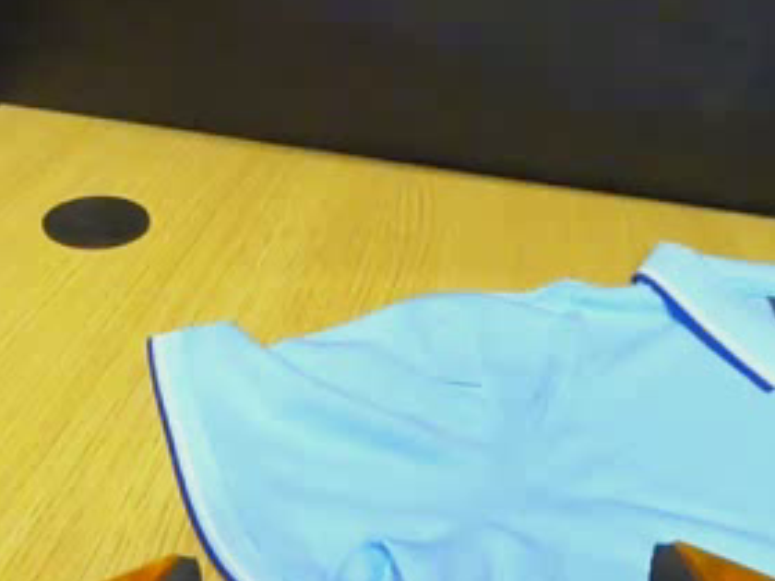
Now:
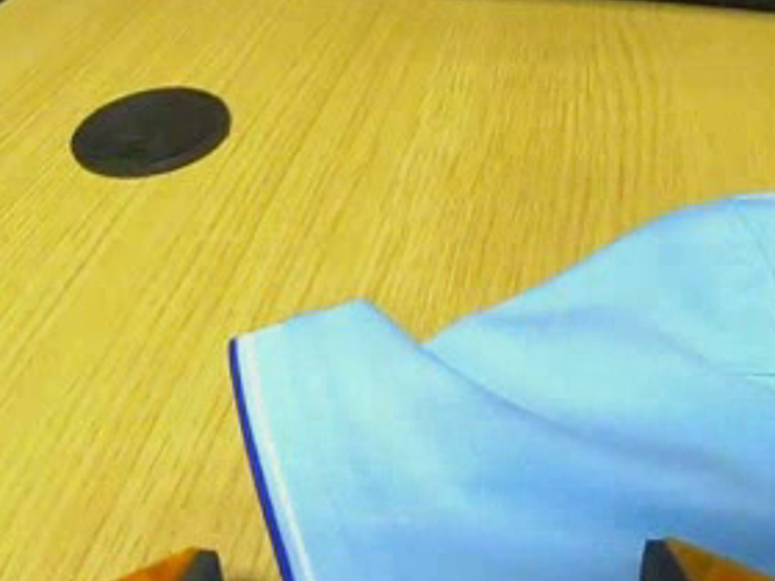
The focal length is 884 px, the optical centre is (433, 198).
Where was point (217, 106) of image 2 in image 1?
[140, 211]
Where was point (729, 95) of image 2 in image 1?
[479, 233]
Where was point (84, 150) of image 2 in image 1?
[47, 229]
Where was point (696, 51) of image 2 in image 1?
[465, 203]
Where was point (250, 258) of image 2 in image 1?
[155, 309]
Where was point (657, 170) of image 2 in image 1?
[415, 274]
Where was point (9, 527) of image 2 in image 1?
[4, 425]
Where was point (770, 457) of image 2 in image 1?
[446, 425]
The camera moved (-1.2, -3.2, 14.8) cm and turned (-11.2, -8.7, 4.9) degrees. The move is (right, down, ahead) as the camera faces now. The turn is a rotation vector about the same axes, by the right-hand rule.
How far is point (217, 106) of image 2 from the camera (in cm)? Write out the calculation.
Match in image 1: (140, 211)
Lens distortion: too large to triangulate
Depth by eye ≈ 28.6 cm
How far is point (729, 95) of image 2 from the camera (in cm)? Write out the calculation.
Match in image 1: (479, 233)
Lens distortion: too large to triangulate
Depth by eye ≈ 29.0 cm
